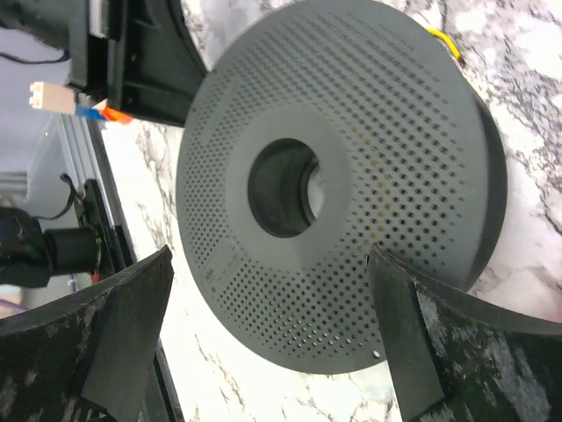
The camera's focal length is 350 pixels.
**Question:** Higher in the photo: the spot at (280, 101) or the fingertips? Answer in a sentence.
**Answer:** The spot at (280, 101) is higher in the photo.

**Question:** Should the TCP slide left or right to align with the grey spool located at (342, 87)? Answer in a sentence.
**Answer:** Measured against the claw, the grey spool located at (342, 87) lies right.

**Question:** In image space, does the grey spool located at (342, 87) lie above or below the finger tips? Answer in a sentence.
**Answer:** In the frame, the grey spool located at (342, 87) is above the finger tips.

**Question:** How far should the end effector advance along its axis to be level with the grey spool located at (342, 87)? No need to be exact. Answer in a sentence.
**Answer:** Counting only the direction the gripper points, the grey spool located at (342, 87) is ahead of the jaw tips by 3 in.

